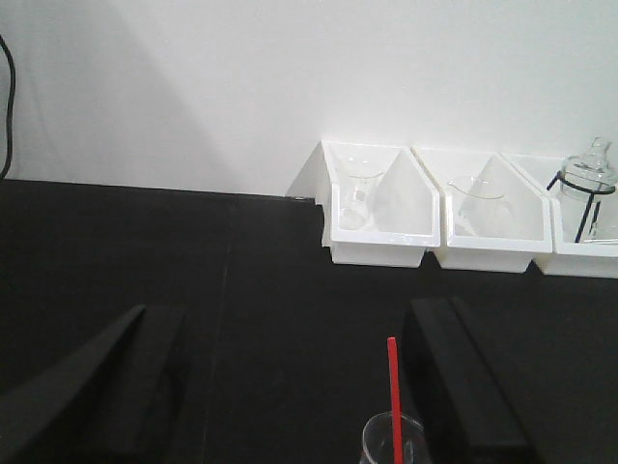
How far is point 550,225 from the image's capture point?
67.9 centimetres

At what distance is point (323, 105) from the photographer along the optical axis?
784 mm

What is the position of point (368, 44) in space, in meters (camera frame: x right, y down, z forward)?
(0.109, -0.257, 0.743)

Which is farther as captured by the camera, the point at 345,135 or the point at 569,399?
the point at 345,135

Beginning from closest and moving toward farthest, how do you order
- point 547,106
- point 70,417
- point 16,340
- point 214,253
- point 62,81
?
point 70,417, point 16,340, point 214,253, point 62,81, point 547,106

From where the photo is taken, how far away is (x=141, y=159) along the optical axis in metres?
0.81

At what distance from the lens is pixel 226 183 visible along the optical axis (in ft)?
2.75

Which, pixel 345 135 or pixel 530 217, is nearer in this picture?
pixel 530 217

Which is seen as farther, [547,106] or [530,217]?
[547,106]

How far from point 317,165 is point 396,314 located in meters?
0.33

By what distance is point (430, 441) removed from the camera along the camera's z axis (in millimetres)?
95

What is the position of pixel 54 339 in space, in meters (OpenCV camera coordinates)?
(-0.259, 0.137, 0.511)

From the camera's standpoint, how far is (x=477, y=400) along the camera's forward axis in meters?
0.08

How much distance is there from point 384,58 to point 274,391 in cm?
52.7

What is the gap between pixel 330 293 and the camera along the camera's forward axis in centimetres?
62.6

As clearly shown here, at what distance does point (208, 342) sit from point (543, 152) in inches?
26.37

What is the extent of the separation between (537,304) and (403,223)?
0.21 m

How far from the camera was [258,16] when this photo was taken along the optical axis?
71.4cm

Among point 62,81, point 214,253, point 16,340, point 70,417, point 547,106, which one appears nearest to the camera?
point 70,417

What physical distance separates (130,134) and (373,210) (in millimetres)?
422

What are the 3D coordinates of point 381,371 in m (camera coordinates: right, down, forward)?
(0.091, 0.174, 0.518)

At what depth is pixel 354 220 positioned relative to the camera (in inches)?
30.60

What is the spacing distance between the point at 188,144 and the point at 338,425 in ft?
1.70
